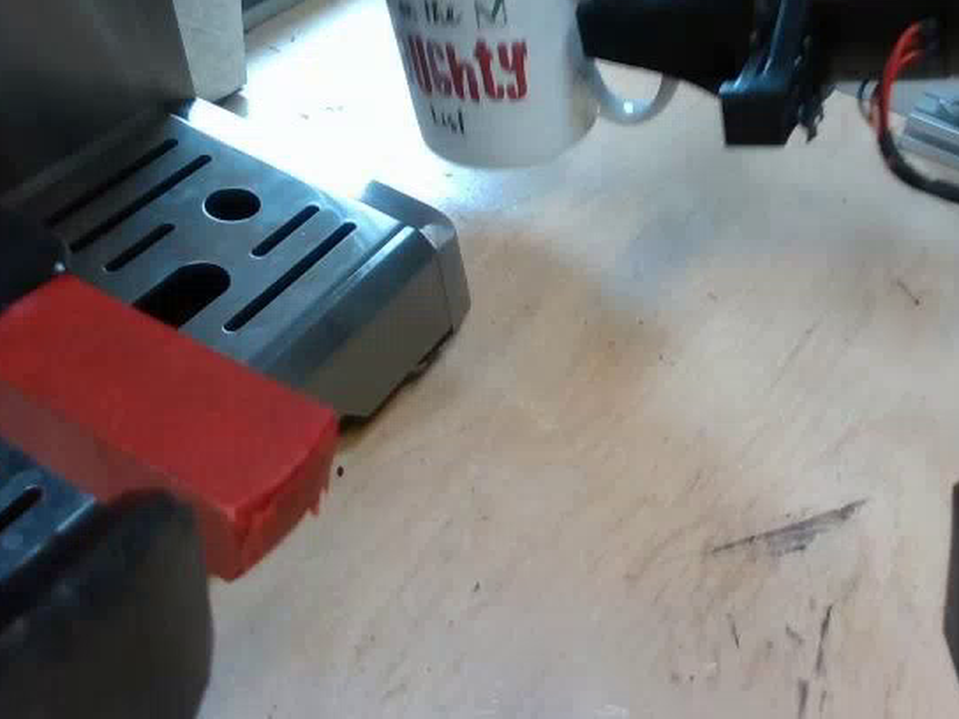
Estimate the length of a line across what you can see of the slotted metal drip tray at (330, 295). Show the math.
Physical size ~ 14.1 cm
Edges: (84, 164), (444, 338)
Apparent size = sqrt((444 - 84)**2 + (338 - 164)**2) = 400 px
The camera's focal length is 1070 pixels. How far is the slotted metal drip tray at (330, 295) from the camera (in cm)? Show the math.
Distance = focal length * physical size / apparent size = 1070 * 14.1 / 400 = 37.7 cm
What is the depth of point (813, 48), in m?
0.35
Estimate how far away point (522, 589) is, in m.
0.35
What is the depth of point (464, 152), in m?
0.44
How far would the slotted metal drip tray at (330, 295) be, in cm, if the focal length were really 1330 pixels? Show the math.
Distance = focal length * physical size / apparent size = 1330 * 14.1 / 400 = 46.9 cm
